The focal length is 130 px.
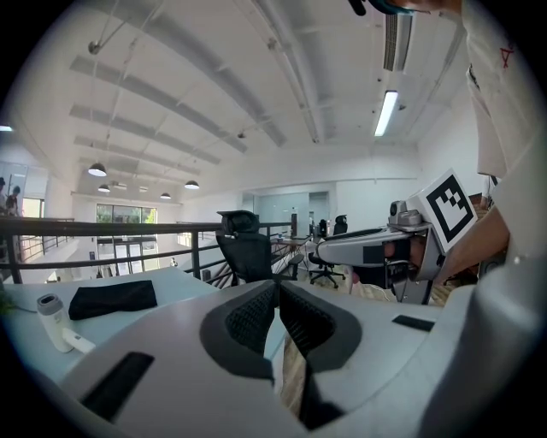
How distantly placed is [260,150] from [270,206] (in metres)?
2.361

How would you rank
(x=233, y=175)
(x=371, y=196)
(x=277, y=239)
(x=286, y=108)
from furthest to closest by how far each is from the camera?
1. (x=233, y=175)
2. (x=371, y=196)
3. (x=286, y=108)
4. (x=277, y=239)

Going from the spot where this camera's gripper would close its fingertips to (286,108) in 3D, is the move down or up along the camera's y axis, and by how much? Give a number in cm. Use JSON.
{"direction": "up", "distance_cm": 257.2}

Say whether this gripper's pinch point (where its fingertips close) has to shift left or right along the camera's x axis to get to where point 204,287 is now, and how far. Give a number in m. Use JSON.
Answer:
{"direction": "left", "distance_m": 0.327}

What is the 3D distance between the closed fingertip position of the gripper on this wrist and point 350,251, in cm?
7.8

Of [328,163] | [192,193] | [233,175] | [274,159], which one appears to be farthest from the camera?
[192,193]

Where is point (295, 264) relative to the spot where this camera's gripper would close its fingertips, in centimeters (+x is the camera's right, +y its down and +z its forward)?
(15.5, 35.3, 91.8)

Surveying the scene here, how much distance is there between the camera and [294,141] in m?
3.823

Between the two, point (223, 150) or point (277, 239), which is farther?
point (223, 150)

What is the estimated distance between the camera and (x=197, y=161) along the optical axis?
4551 millimetres

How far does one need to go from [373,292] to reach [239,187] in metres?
4.814

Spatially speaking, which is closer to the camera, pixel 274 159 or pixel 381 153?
pixel 381 153

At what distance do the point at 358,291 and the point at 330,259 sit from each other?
221.0 cm

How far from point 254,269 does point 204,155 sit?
5.166m

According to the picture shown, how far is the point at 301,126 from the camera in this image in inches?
121.27

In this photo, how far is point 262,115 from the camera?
271.7 centimetres

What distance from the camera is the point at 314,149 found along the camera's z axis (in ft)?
11.833

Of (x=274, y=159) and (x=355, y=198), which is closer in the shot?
(x=355, y=198)

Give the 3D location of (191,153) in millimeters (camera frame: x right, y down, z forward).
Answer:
(-3056, -2282, 3933)

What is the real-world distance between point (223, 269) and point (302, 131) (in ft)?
14.203

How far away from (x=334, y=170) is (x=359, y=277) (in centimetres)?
382.2

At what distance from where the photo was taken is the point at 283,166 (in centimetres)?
401.4

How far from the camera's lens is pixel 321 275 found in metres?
2.082

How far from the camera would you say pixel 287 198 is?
5365mm

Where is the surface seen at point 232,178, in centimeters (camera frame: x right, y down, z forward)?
(-170.0, -149.9, 484.7)

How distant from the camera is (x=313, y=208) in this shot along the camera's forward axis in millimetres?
5465

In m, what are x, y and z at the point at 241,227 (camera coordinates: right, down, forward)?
(-0.228, 0.073, 0.835)
